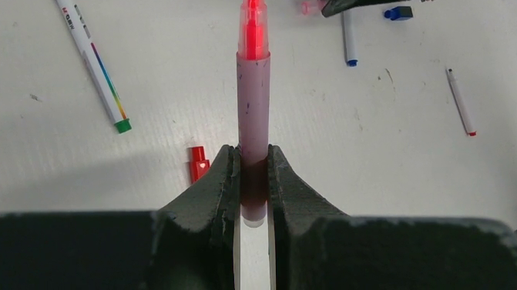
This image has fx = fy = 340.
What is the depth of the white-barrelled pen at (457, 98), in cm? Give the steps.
Real span ≈ 8.5 cm
Edges: (447, 70), (472, 135)
Span in pixels = √((472 − 447)² + (135 − 70)²) = 70 px
Distance from the camera = focal length × real span / span in pixels = 340 × 8.5 / 70 = 41.3 cm
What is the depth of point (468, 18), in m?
0.442
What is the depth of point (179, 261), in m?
0.048
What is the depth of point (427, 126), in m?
0.375
